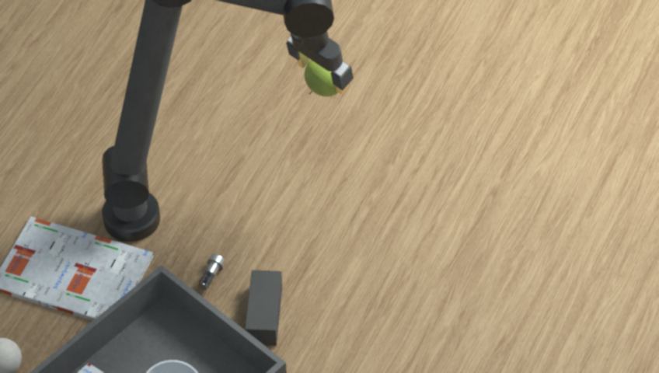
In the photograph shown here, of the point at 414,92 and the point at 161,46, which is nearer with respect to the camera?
the point at 161,46

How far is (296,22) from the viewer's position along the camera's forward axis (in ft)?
10.13

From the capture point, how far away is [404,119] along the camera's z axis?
3730 mm

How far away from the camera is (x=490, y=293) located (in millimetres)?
3473

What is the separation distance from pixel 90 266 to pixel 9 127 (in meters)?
0.38

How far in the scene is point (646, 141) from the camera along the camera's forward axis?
3.69 meters

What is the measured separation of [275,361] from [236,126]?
59.3 cm

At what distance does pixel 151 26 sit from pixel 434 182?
70.8 cm

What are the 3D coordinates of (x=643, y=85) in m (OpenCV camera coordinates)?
(0.597, -0.191, 3.773)

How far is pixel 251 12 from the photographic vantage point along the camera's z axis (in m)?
3.91

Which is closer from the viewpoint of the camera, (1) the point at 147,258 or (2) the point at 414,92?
(1) the point at 147,258

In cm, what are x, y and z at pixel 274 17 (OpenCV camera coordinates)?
(-10.8, -33.3, 390.3)

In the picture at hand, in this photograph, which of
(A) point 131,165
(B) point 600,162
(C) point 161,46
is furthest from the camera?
(B) point 600,162

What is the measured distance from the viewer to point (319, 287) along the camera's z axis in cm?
348.8

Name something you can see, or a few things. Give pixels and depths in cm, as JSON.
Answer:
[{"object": "bolt", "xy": [211, 270], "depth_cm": 348.4}]

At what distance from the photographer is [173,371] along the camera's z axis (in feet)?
10.82

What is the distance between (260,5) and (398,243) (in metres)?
0.64

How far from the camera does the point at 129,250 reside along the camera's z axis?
11.586 ft
